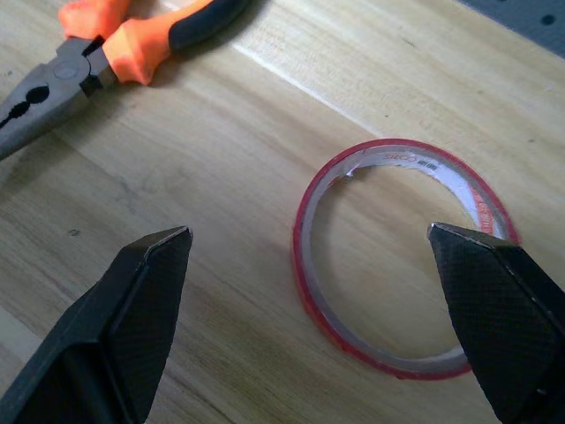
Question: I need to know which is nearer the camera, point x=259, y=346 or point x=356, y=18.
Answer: Point x=259, y=346, by the look of it.

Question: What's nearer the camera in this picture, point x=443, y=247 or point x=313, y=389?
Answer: Point x=443, y=247, I think.

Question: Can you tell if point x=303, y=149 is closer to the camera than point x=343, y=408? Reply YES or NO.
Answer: NO.

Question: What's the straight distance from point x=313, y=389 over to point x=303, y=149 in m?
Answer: approx 0.095 metres

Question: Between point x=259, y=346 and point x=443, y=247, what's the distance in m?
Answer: I get 0.072 metres.

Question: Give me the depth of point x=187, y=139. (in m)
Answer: 0.151 metres from the camera.

